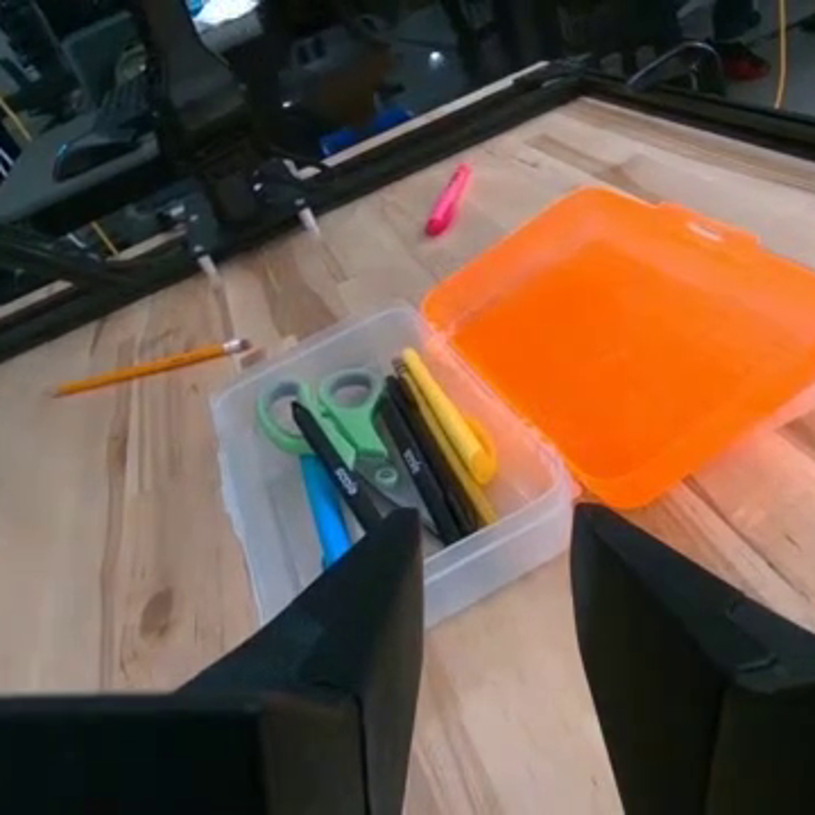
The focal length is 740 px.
Please report the left/right offset of the scissors from the gripper.
Options: left: 52 millimetres | right: 52 millimetres
left: 52 millimetres
Operator check: the blue pen @ (331, 528) left or right of TCP?
Options: right | left
left
Find: distance between gripper tips and the lid.
Options: 170 millimetres | 302 millimetres
302 millimetres
What's the distance between the gripper's fingertips and the yellow pen @ (478, 456)?
Options: 233 millimetres | 132 millimetres
233 millimetres
Along the approach axis, how far is the scissors ahead of the jaws?
Options: 154 millimetres | 272 millimetres
272 millimetres
